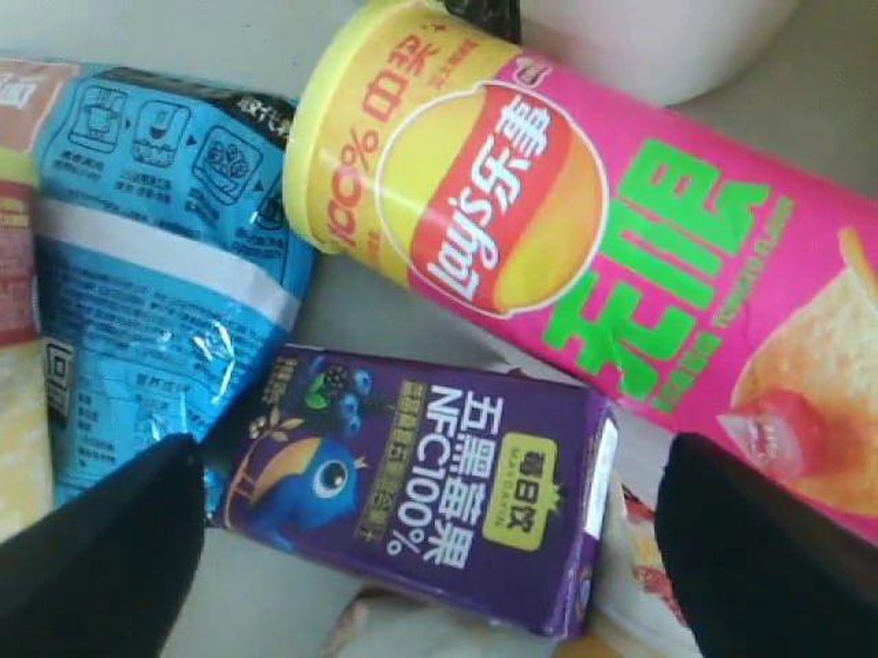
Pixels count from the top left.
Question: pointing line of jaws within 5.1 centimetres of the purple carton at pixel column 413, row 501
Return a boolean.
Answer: True

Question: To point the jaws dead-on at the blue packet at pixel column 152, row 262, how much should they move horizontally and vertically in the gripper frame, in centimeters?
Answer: Left by 7.0 centimetres / up by 2.1 centimetres.

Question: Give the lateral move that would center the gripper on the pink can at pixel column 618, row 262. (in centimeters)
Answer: Right by 3.6 centimetres.

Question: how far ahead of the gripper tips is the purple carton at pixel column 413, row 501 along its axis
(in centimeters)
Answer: 2.1 centimetres.

